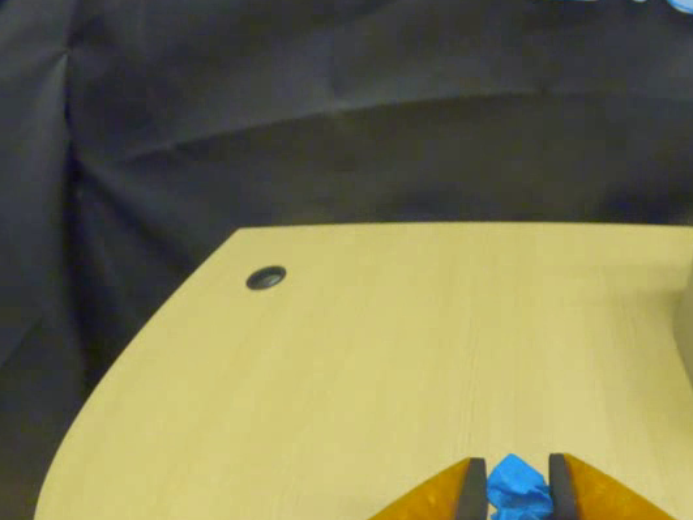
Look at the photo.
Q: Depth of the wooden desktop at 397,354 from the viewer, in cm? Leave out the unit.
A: 41.0
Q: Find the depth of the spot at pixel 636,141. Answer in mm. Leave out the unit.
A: 508
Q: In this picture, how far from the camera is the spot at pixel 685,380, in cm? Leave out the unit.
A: 27.2
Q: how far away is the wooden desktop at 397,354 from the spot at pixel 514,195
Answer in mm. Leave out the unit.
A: 372
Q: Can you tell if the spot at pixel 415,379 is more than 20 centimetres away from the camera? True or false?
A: True
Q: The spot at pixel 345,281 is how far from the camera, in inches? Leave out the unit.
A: 21.5
